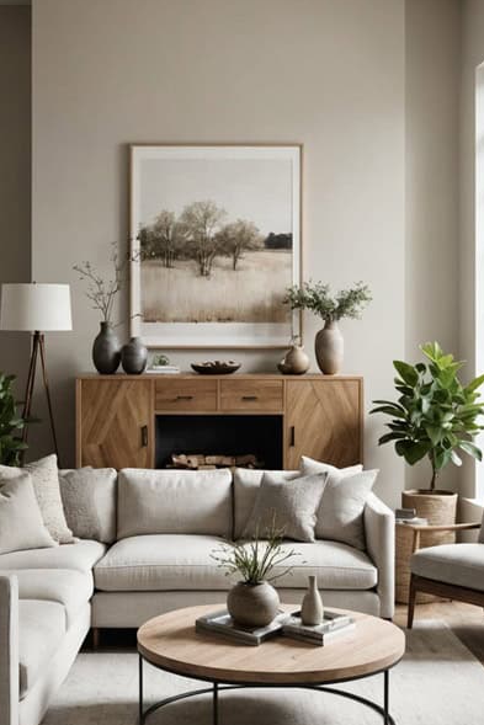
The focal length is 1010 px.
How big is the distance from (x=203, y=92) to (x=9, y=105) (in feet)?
4.88

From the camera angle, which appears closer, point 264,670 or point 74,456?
point 264,670

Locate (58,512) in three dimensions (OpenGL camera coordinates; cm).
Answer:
(-94, -77, -514)

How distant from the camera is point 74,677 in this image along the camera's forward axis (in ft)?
14.5

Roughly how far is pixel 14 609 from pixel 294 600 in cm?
193

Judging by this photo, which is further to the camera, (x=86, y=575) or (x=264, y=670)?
(x=86, y=575)

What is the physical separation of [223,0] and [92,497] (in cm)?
344

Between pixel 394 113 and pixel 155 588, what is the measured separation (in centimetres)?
361

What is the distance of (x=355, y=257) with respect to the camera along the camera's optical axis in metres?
6.73

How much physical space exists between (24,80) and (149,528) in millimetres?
3555

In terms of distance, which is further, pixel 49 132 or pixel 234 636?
pixel 49 132

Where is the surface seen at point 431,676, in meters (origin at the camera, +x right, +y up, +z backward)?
(0.84, -1.40, -4.46)

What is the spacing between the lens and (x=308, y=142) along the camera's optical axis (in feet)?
22.0

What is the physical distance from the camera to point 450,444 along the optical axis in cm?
613

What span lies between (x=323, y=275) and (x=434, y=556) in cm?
232

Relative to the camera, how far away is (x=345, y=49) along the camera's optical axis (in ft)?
22.0

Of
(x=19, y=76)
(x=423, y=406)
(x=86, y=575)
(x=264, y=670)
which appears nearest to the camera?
(x=264, y=670)

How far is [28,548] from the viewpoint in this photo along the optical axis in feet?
15.8

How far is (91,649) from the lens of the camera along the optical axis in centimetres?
486

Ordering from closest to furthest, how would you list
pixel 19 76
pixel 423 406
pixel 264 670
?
1. pixel 264 670
2. pixel 423 406
3. pixel 19 76

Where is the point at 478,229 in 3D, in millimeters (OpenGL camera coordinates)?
(1560, 877, -6670)

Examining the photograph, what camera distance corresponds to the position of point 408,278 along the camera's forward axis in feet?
22.7

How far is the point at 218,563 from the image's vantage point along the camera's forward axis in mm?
4871
